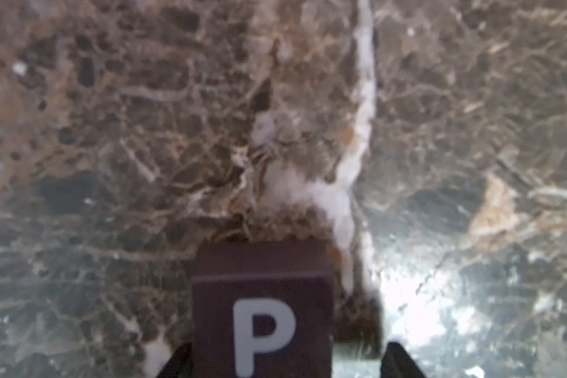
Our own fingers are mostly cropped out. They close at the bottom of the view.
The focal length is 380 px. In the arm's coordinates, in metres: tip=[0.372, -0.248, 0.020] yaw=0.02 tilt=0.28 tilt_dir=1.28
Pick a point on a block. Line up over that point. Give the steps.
Block: pixel (261, 284)
Going straight down, the gripper lands at: (289, 364)
Offset right in the image ≈ -0.006 m
Offset up in the image ≈ 0.028 m
Image right, in the arm's axes = (cos(yaw), sin(yaw)) = (cos(0.02), sin(0.02)) = (1.000, 0.020)
Image up, in the arm's axes = (-sin(yaw), cos(yaw)) = (-0.020, 1.000)
Move = offset right × image right + offset up × image up = -0.006 × (1.000, 0.020) + 0.028 × (-0.020, 1.000) = (-0.007, 0.028) m
New position = tip + move = (0.372, -0.248) + (-0.007, 0.028) = (0.365, -0.220) m
Length of the move = √((-0.007)² + 0.028²) = 0.029 m
Lined up before the move (within 0.02 m)? 0.029 ≥ 0.02, so no
